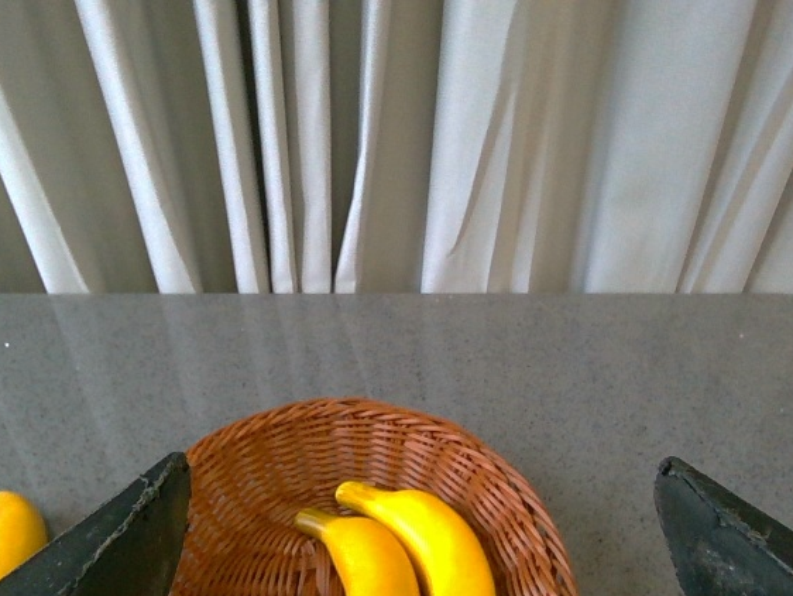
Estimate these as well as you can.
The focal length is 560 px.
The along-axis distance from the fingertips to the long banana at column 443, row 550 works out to 4.8 inches.
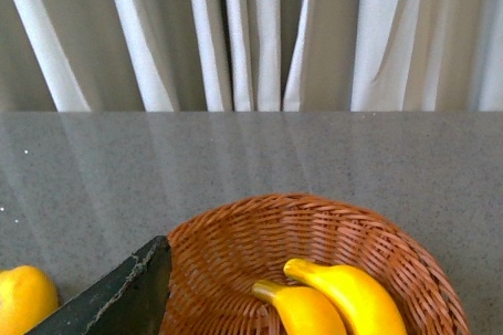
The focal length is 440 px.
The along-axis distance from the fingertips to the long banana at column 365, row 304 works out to 5.0 inches.
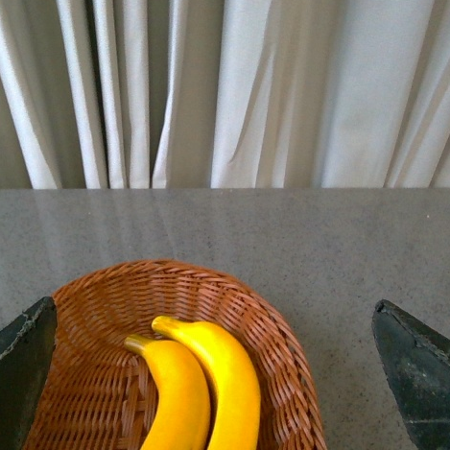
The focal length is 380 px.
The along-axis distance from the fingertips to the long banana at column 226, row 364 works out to 4.7 inches.
